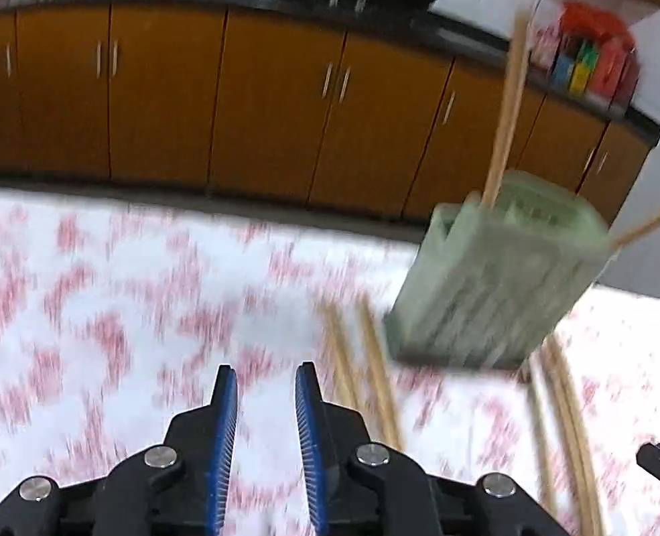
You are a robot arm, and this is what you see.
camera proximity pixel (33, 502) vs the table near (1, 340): Pixel (33, 502)
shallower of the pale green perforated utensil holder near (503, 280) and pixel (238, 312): The pale green perforated utensil holder near (503, 280)
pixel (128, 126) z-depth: 48.8 in
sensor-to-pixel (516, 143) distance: 56.3 in
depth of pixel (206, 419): 3.6 in
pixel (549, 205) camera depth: 10.8 in
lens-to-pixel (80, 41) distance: 39.5 in
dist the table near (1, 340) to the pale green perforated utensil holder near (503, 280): 13.2 in
